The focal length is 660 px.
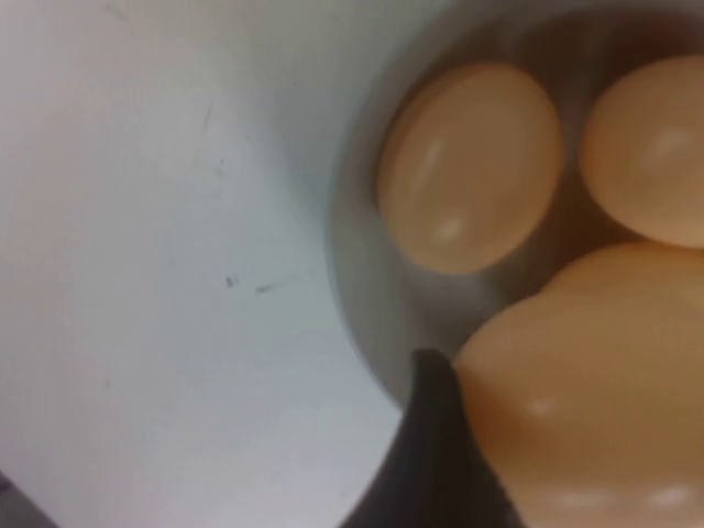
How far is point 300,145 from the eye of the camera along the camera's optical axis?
20.9 centimetres

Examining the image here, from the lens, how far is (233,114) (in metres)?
0.21

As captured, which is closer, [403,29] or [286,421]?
[403,29]

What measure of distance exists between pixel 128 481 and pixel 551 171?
0.638 ft

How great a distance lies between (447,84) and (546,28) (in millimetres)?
32

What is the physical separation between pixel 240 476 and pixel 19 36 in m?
0.17

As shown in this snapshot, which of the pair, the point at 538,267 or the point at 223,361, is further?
the point at 223,361

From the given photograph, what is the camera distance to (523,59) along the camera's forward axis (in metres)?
0.18

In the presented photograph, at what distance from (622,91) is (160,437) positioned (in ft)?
0.63

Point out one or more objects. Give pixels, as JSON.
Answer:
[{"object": "egg", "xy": [594, 373]}]

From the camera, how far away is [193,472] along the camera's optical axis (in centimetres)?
25.0

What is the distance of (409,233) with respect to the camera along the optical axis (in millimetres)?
172

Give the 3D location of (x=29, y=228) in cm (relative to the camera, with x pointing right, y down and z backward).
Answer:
(-11.1, -1.5, -23.8)

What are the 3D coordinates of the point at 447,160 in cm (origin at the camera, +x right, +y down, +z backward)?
(2.5, -2.7, -16.1)

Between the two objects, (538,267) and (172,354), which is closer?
(538,267)

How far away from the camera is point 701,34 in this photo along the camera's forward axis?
0.548ft

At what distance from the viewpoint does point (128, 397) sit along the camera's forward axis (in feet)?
0.81

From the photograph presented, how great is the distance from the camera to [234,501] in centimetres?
24.9
